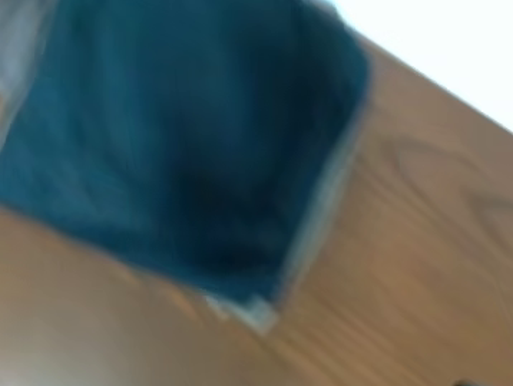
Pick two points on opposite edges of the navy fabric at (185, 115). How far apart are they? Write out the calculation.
Actual size ≈ 22.3 cm
Opposite edges: (41, 57), (320, 170)
Size in pixels = √((320 − 41)² + (170 − 57)²) = 301 px
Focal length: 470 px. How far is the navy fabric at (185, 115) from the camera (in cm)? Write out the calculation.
Distance = focal length × actual size ÷ size in pixels = 470 × 22.3 ÷ 301 = 34.8 cm
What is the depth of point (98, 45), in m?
0.342
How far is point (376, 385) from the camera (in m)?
0.430
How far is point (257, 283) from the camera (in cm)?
37.3
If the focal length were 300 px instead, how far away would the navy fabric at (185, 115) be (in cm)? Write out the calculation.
Distance = focal length × actual size ÷ size in pixels = 300 × 22.3 ÷ 301 = 22.2 cm
